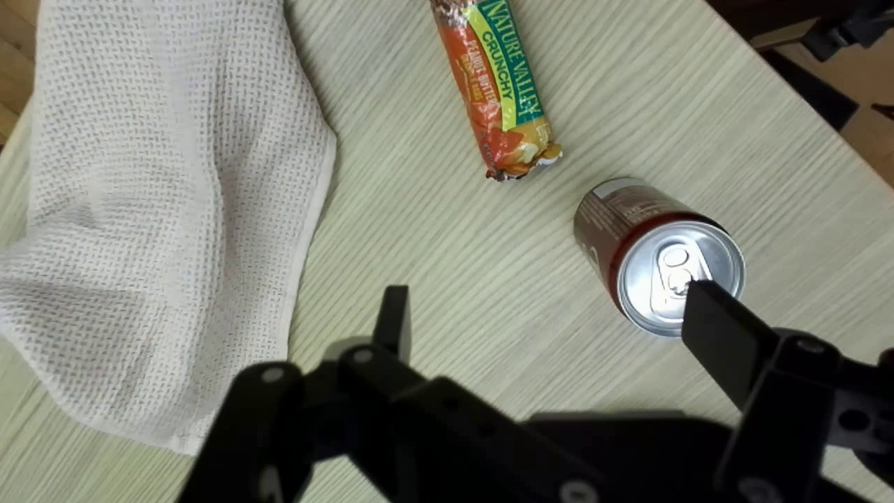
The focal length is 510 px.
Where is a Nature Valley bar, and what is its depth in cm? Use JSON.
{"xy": [499, 84], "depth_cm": 27.3}
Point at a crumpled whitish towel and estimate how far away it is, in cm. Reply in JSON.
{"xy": [160, 209], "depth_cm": 30.2}
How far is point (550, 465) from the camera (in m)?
0.073
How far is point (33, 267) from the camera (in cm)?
29.2
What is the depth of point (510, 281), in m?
0.334
